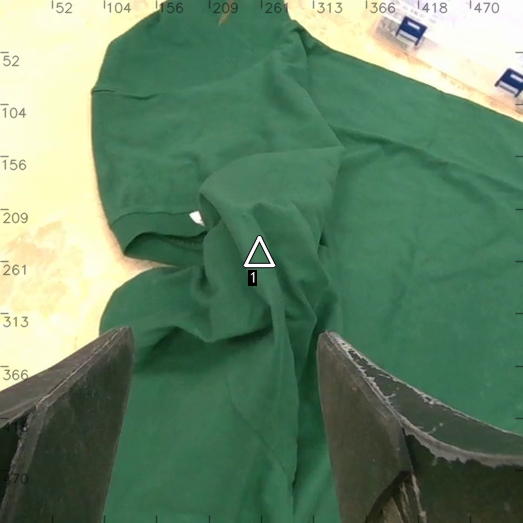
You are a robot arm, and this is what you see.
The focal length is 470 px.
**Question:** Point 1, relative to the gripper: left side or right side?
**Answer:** right

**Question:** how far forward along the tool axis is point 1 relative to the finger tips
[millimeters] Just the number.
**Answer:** 95

